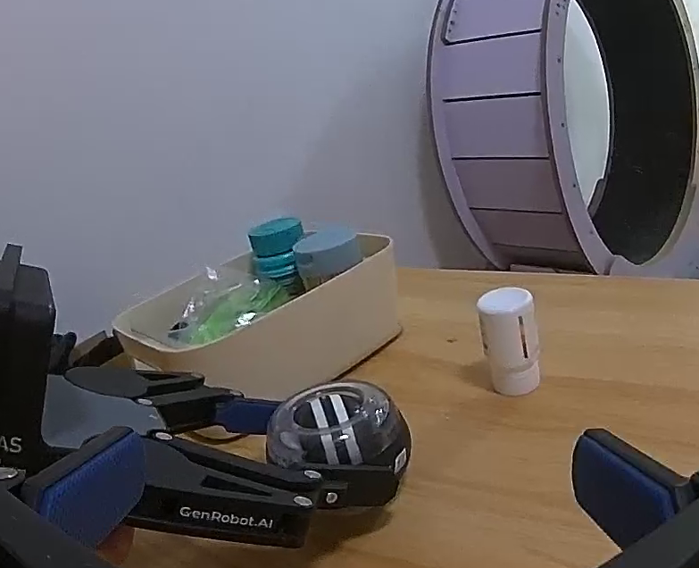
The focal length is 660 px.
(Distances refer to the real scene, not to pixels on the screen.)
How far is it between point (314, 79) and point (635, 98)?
37.67 inches

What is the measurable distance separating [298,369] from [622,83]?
1.569 meters

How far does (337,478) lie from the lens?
0.945 feet

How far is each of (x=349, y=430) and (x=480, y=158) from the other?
99.4 centimetres

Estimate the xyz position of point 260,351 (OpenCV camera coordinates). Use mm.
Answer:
(-55, 41, 407)

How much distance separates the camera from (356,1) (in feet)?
4.088

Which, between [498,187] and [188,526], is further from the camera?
[498,187]

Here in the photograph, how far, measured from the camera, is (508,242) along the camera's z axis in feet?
4.315

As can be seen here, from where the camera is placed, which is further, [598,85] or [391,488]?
[598,85]

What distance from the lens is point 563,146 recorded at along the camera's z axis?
1.093 meters

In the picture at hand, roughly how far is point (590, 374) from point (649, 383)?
3.9cm

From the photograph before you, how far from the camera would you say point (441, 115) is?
125.2 centimetres

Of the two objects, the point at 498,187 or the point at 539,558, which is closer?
the point at 539,558

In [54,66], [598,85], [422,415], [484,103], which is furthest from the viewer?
[598,85]

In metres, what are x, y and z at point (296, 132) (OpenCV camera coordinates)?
(-0.097, -0.278, 1.203)

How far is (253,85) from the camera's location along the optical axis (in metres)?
1.129

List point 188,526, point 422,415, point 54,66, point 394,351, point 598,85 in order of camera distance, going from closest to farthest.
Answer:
1. point 188,526
2. point 422,415
3. point 394,351
4. point 54,66
5. point 598,85

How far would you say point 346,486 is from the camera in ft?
0.947

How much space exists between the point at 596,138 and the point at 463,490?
5.334 feet

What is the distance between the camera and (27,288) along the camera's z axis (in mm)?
231

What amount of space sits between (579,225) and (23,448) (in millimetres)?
1092

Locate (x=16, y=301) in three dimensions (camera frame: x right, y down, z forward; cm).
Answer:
(-11.7, 0.6, 21.5)

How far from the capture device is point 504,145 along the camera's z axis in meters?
1.165
